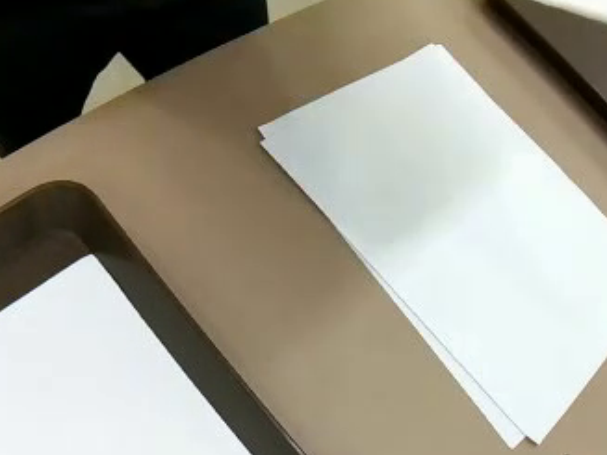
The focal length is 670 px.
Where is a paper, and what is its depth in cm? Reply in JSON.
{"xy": [526, 283], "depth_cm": 50.2}
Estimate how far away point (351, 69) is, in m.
0.538
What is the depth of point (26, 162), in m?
0.423
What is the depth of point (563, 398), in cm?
47.1
